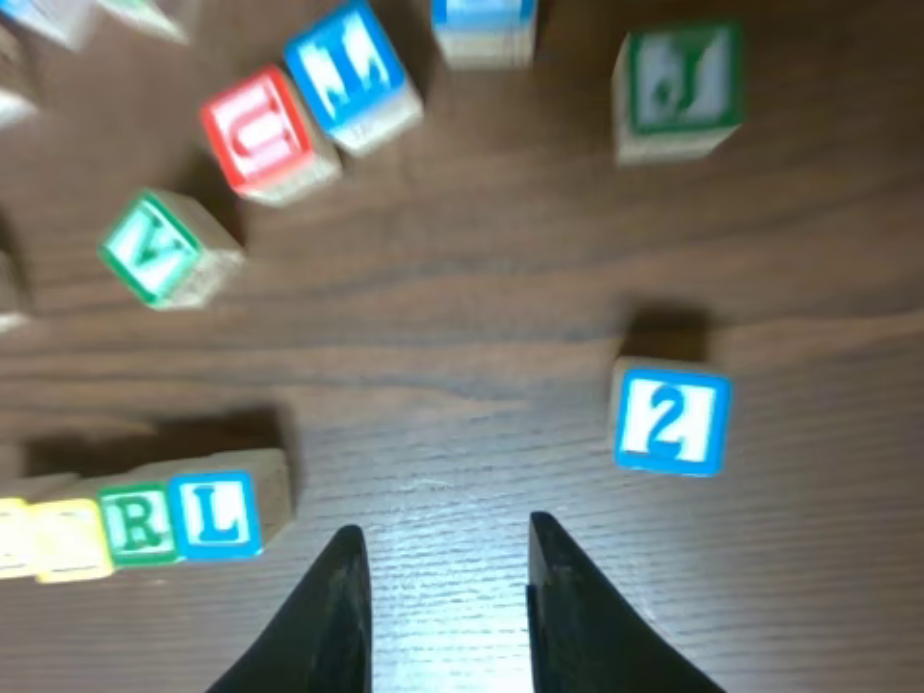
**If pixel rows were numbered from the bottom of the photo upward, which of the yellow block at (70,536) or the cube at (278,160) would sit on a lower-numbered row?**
the yellow block

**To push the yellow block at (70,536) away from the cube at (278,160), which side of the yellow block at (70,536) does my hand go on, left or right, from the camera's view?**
right

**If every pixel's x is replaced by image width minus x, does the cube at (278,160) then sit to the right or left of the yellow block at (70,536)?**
left

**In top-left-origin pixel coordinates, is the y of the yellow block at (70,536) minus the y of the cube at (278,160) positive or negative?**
positive

